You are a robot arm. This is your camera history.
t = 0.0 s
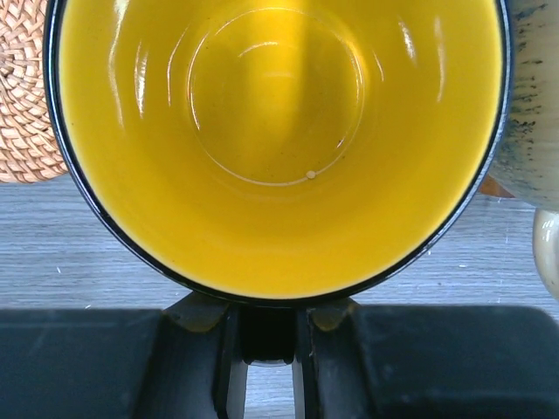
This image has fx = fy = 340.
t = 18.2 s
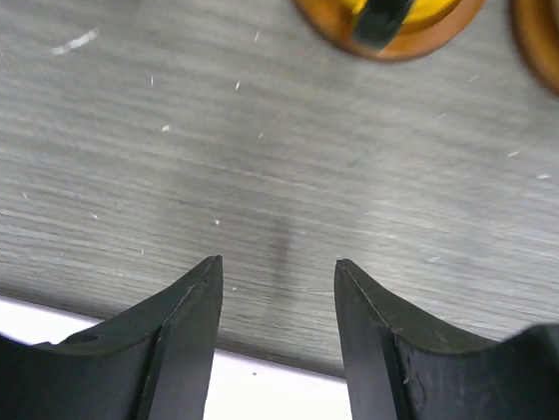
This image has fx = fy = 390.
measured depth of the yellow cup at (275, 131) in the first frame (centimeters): 12.8
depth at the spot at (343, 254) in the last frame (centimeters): 20.6
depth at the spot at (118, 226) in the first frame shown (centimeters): 7.7
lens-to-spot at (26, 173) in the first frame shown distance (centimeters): 15.6
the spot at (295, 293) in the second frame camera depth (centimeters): 20.5
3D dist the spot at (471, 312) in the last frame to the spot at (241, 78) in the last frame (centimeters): 17.6
